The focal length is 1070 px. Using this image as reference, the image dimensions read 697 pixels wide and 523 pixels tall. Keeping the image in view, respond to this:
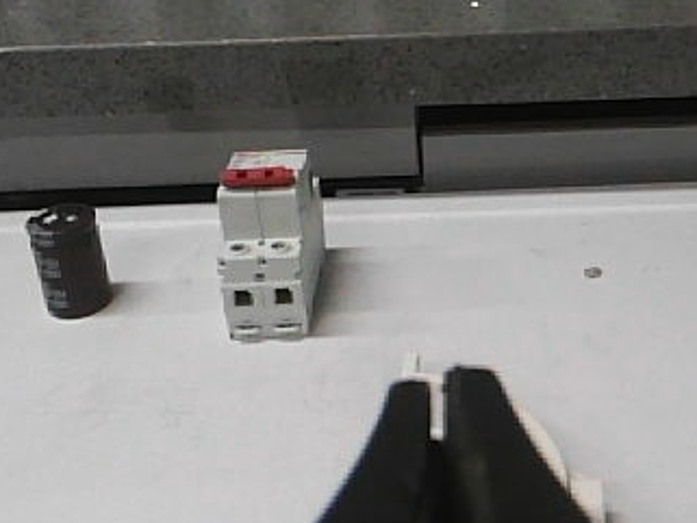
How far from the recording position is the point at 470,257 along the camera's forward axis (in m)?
0.533

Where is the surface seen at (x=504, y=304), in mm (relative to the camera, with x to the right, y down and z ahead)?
(72, 20, 491)

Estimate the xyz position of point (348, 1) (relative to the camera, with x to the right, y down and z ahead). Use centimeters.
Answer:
(0.0, -14.8, 60.1)

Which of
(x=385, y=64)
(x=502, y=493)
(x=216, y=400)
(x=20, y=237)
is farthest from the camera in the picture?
(x=20, y=237)

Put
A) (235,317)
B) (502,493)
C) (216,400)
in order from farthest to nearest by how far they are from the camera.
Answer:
(235,317) > (216,400) > (502,493)

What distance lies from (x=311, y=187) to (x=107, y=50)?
14.2cm

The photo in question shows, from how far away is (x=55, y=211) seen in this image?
50.4 cm

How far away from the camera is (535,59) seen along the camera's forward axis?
53.6 cm

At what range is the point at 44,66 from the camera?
1.850ft

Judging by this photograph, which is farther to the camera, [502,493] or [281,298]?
[281,298]

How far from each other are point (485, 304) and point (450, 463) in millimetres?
403

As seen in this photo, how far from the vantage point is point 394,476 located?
0.302 ft

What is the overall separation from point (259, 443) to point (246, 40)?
0.224m

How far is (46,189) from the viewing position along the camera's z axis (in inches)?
24.20

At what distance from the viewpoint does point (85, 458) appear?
0.426 meters

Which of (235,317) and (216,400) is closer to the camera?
(216,400)

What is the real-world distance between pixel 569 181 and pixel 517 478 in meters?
0.518

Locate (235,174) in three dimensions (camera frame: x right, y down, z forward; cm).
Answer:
(-4.9, -3.8, 46.9)

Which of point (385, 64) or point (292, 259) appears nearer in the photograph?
point (292, 259)

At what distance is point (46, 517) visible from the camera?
40.0cm

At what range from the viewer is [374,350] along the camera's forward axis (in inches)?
18.52

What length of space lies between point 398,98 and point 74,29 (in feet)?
0.593

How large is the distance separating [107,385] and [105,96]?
6.93 inches
